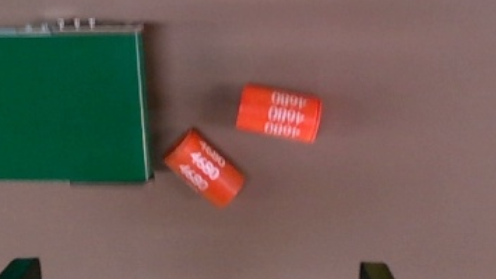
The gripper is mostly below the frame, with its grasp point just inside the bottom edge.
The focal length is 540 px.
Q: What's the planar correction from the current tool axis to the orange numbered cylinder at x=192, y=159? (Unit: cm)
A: left by 3.6cm, down by 7.1cm
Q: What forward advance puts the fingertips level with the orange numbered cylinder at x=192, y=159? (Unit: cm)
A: 39.6cm
